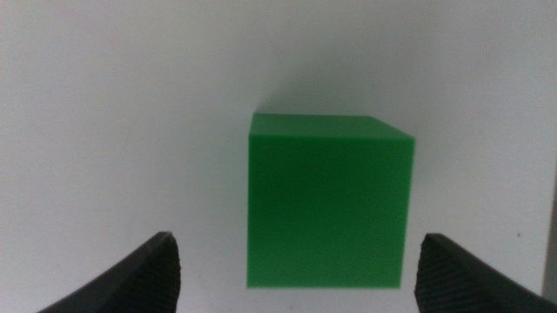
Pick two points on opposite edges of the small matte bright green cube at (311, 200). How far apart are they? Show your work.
Actual size ≈ 4.8 cm
Edge pixels: (248, 200), (408, 202)
Size in the image = √((408 - 248)² + (202 - 200)²) = 160 px
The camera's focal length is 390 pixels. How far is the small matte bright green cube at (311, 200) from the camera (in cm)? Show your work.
Distance = focal length · actual size / size in the image = 390 · 4.8 / 160 = 11.7 cm
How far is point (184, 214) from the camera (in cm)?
16.7
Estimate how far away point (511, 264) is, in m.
0.176
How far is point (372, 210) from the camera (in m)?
0.117
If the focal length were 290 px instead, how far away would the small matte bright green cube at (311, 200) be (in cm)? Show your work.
Distance = focal length · actual size / size in the image = 290 · 4.8 / 160 = 8.7 cm
